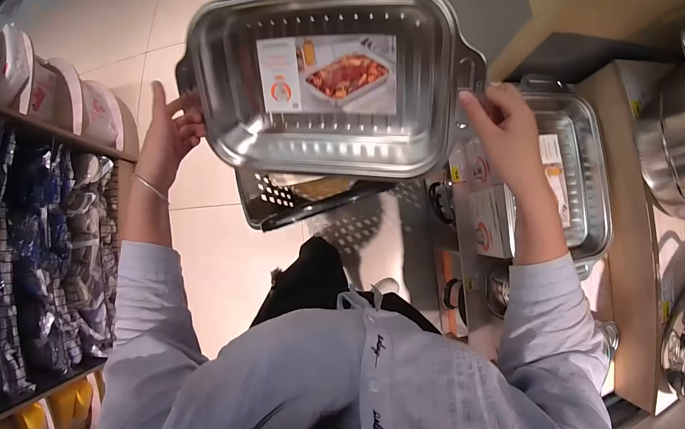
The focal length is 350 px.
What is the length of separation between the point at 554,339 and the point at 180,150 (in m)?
0.49

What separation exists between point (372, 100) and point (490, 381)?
0.34 meters

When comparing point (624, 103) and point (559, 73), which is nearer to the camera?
point (624, 103)

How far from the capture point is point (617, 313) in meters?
0.55

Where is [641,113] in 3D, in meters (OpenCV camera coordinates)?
(0.487, -0.162, 0.405)

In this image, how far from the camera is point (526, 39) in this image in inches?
17.20

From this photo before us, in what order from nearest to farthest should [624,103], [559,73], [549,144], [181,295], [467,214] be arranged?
[181,295] < [624,103] < [559,73] < [549,144] < [467,214]

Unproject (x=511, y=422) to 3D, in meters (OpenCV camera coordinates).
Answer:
(0.129, 0.173, 0.226)

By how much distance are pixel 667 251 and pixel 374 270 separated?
106.9 centimetres

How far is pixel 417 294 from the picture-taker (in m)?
1.37

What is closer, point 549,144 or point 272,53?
point 272,53

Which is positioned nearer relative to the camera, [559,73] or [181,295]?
[181,295]

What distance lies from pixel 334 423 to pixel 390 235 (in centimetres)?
119.5

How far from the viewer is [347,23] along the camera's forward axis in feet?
1.19

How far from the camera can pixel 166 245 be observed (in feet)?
1.26

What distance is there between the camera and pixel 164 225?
0.38 meters

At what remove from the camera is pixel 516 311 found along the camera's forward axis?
1.120ft

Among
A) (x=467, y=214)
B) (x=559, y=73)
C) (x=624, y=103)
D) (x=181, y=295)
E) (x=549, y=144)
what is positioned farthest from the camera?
(x=467, y=214)

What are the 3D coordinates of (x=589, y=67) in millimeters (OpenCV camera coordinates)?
(438, -265, 478)

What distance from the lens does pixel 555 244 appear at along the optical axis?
0.30 meters

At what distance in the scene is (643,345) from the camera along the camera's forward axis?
46.1cm

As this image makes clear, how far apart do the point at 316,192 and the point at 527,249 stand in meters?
0.95

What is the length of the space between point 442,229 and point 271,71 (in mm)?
1083
